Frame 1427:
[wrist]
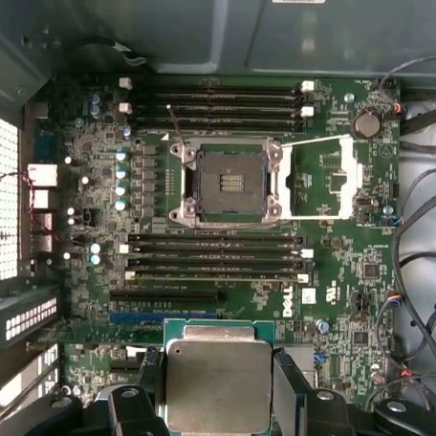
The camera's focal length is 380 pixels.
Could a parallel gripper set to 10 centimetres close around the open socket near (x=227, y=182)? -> Yes.
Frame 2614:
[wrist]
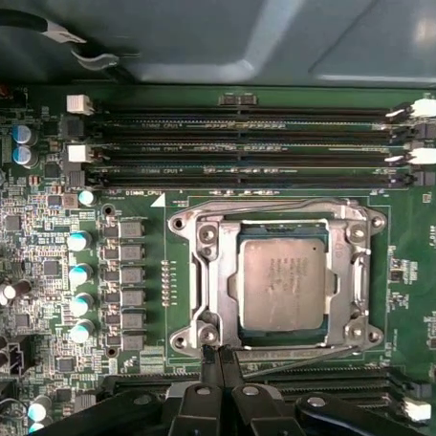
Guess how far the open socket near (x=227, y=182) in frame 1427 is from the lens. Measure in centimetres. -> It's 32.1 centimetres away.
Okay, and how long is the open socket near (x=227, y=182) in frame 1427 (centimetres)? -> It measures roughly 14.0 centimetres.
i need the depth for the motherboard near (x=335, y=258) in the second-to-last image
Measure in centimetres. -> It's 32.5 centimetres away.
